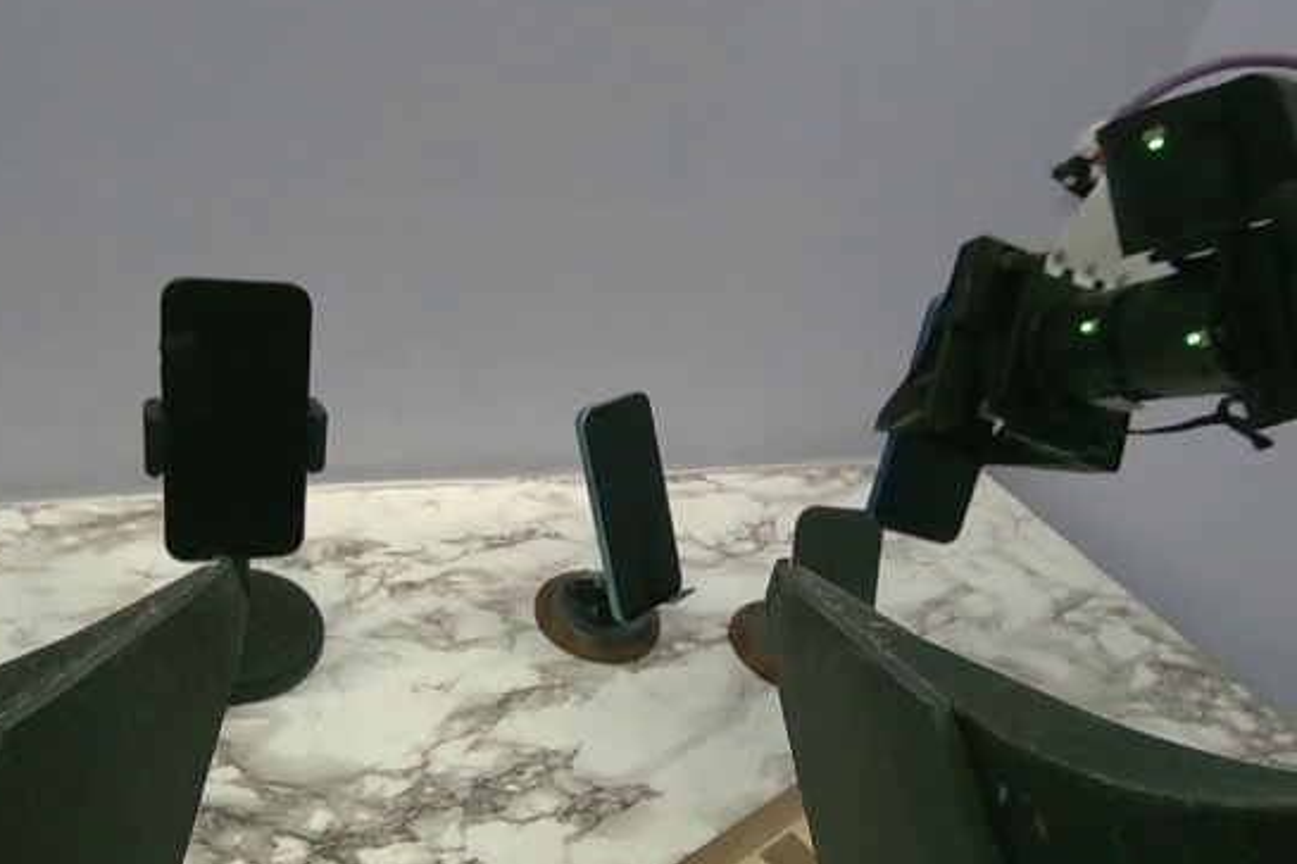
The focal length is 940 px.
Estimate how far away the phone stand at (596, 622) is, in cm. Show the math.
True size ≈ 8.9 cm
Opposite edges: (544, 586), (644, 655)
Size in the image = sqrt((644 - 544)^2 + (655 - 586)^2) = 121 px
Distance = focal length * true size / size in the image = 940 * 8.9 / 121 = 69.1 cm
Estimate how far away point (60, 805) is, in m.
0.095
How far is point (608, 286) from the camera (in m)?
0.758
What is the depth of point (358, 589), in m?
0.668
